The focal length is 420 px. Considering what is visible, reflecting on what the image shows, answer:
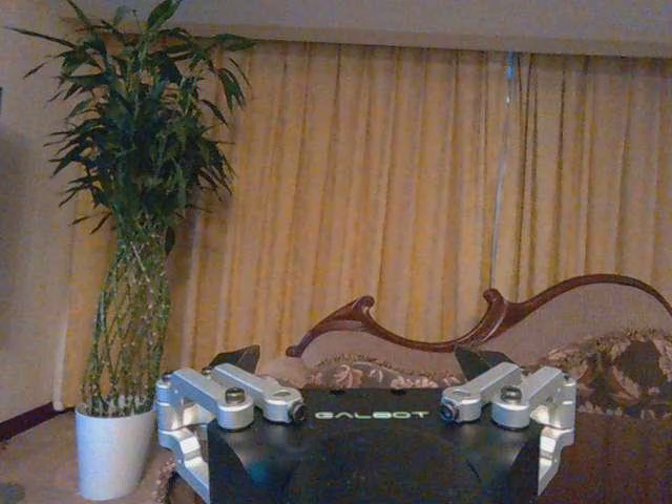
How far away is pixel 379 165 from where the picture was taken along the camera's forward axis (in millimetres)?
2391

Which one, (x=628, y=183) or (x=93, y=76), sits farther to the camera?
(x=628, y=183)

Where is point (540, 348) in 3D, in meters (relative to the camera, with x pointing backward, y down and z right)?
(-1.690, 0.373, 0.835)

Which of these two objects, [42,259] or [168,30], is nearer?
[168,30]

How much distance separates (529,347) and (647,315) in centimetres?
52.1

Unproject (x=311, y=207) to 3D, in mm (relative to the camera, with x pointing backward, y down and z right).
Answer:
(-2411, -292, -152)

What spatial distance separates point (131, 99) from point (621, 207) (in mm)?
2559

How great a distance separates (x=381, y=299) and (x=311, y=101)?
4.055 ft

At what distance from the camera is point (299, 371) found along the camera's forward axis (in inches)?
65.53

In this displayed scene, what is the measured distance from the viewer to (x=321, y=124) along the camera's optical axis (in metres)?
2.425

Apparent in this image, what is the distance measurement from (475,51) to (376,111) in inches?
26.39

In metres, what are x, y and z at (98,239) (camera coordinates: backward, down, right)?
(-2.445, -0.104, -1.426)

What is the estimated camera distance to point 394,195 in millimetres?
2381

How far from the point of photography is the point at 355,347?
1.789 m

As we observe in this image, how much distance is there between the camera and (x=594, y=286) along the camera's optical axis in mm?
1791

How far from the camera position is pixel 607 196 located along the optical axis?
2328mm

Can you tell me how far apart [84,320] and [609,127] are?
10.691 ft

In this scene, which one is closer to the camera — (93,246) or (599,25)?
(599,25)

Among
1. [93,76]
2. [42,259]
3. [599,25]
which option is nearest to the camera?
[93,76]

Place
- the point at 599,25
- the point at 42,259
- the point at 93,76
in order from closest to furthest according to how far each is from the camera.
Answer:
the point at 93,76 < the point at 599,25 < the point at 42,259

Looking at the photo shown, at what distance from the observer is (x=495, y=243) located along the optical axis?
2.327 meters

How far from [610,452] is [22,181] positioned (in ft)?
8.531

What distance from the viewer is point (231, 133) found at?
2.456 m
